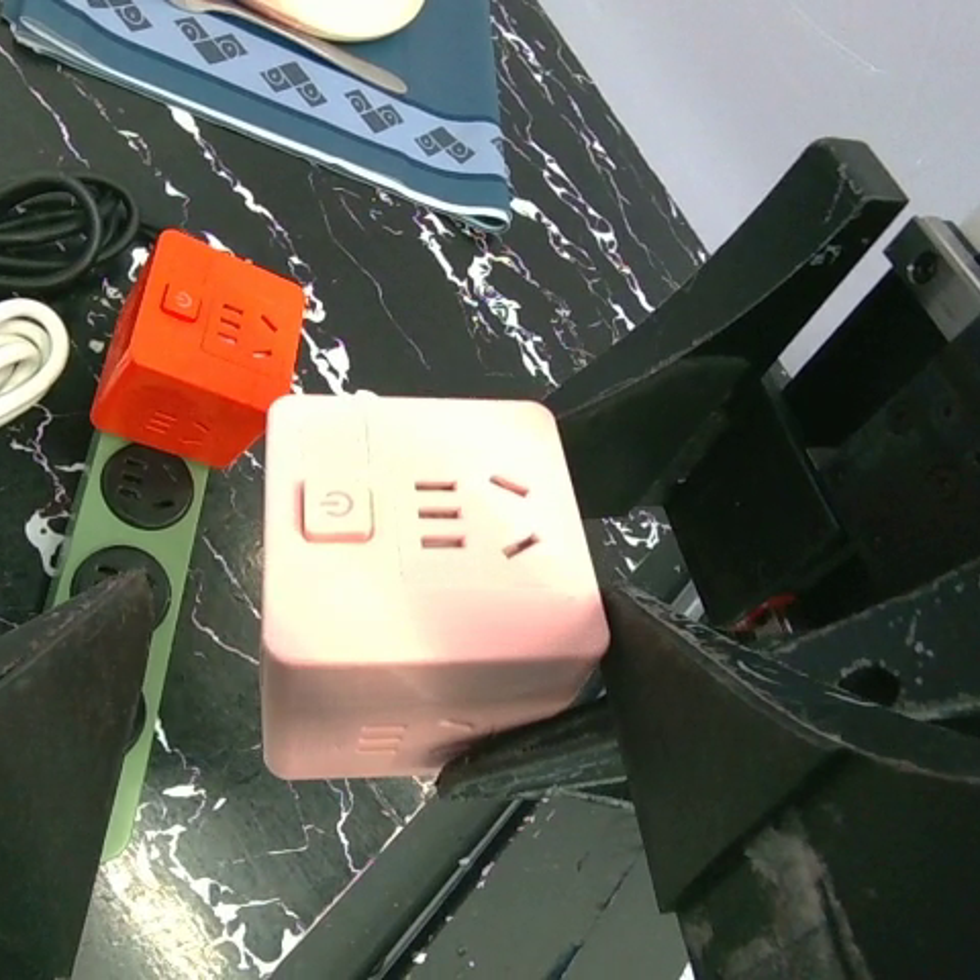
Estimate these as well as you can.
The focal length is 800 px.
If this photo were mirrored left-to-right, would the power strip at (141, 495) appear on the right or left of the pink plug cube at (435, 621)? right
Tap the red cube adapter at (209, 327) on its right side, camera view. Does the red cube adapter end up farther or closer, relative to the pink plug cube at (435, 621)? farther
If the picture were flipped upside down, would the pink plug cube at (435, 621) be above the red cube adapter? yes
